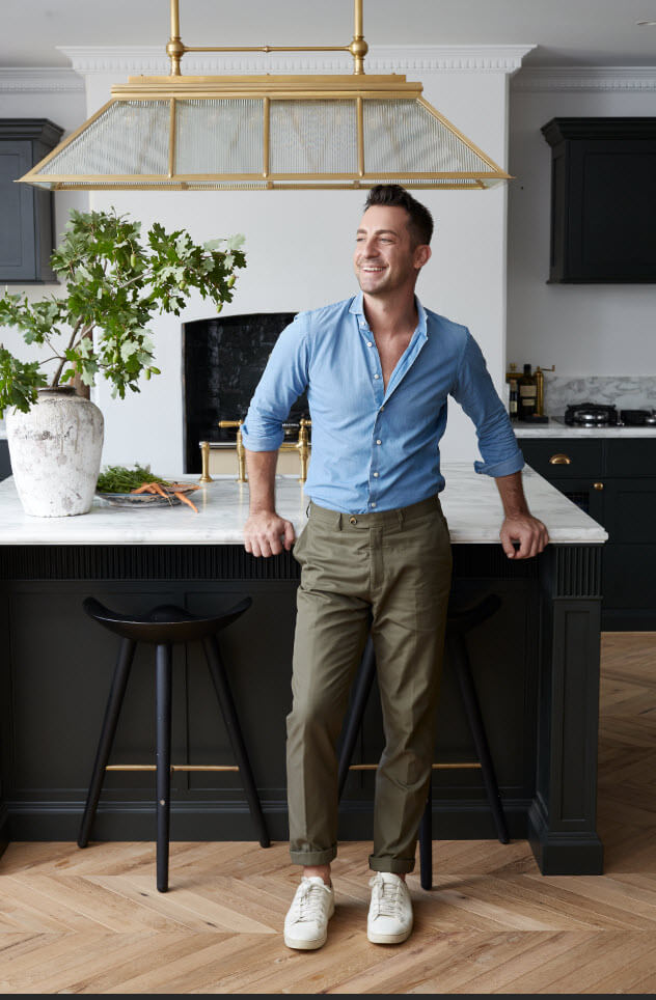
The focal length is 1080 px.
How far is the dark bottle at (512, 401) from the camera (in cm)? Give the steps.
Edge pixels: (513, 379), (513, 418)
Actual span ≈ 21.7 cm
Apparent span = 418 - 379 = 39 px
Depth = focal length * actual span / apparent span = 1080 * 21.7 / 39 = 600.9 cm
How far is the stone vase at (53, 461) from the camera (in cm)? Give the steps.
Edge pixels: (53, 388), (53, 518)
Actual span ≈ 35.5 cm
Apparent span = 518 - 388 = 130 px
Depth = focal length * actual span / apparent span = 1080 * 35.5 / 130 = 294.9 cm
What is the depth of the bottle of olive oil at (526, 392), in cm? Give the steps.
Edge pixels: (527, 364), (527, 420)
Actual span ≈ 30.8 cm
Apparent span = 420 - 364 = 56 px
Depth = focal length * actual span / apparent span = 1080 * 30.8 / 56 = 594.0 cm
